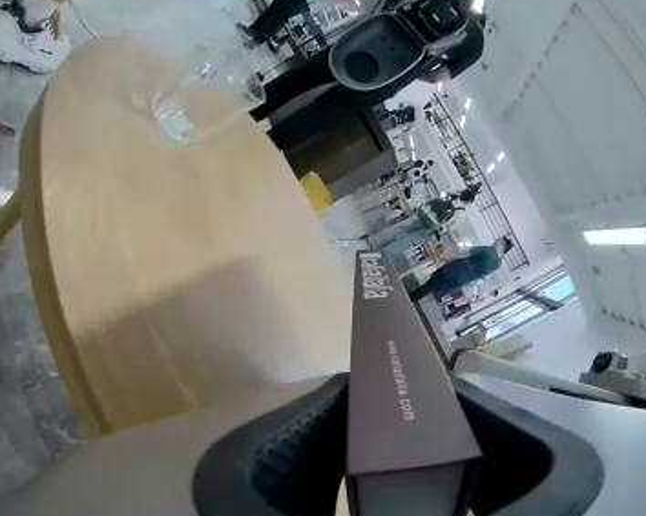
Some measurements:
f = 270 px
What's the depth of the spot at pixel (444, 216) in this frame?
302.3 centimetres
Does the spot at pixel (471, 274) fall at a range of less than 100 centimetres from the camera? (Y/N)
N
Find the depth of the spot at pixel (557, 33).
149.8 centimetres
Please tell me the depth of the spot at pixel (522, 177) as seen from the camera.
337.5 centimetres
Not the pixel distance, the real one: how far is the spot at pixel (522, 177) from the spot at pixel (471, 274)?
196.1 centimetres
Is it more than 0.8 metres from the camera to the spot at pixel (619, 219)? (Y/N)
Y
